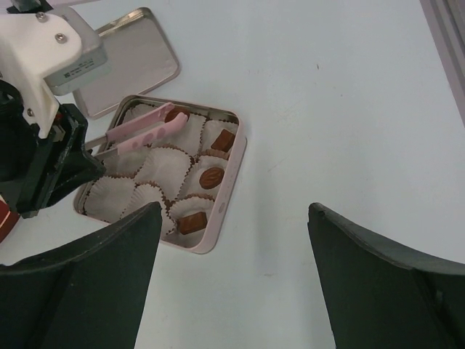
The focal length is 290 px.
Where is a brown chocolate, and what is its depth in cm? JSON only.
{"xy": [192, 223], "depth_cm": 35.7}
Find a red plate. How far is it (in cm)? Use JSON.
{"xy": [9, 218], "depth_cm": 40.4}
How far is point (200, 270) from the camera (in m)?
0.356
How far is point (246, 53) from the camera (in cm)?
46.0
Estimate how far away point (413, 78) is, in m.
0.397
